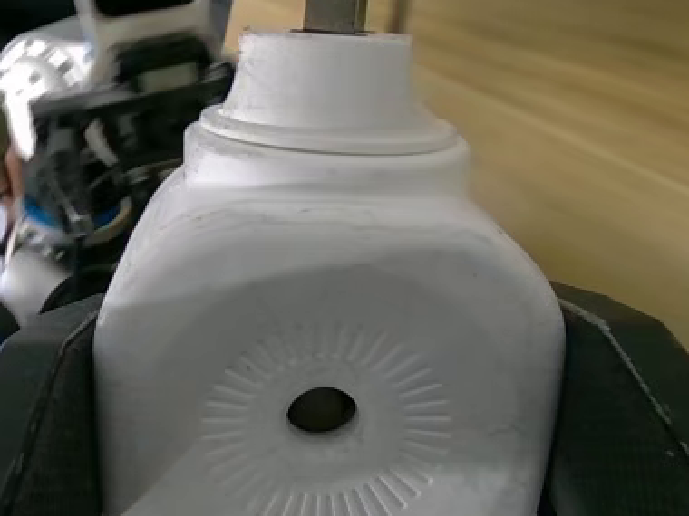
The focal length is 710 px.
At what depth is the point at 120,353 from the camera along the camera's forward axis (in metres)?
0.078

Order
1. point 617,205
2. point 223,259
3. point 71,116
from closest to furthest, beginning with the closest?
point 223,259 → point 71,116 → point 617,205

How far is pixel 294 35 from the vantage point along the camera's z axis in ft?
0.261

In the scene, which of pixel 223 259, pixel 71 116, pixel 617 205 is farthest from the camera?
pixel 617 205

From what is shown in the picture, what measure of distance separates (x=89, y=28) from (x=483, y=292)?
210 mm

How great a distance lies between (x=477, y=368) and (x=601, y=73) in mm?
293

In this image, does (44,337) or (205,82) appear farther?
(205,82)

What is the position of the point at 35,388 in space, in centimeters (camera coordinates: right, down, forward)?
(-3.1, 1.3, 6.8)

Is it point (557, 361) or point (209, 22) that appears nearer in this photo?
point (557, 361)

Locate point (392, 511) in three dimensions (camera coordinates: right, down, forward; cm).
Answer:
(0.6, 3.2, 9.2)

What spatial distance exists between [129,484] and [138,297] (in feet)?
0.083

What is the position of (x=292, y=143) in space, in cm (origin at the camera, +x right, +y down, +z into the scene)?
(-0.6, -1.3, 7.9)

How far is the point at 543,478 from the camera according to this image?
0.306ft

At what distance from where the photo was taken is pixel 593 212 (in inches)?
13.54

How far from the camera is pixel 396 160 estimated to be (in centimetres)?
8.0

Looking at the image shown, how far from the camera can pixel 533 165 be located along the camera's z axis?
0.374 meters

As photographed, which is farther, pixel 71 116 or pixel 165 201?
pixel 71 116

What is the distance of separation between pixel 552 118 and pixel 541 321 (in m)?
0.302

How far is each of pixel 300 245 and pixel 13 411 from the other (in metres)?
0.033

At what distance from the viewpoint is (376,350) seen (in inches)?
3.28

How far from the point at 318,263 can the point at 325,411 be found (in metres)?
0.021

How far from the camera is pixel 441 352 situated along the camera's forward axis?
84 mm

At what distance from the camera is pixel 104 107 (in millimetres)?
246
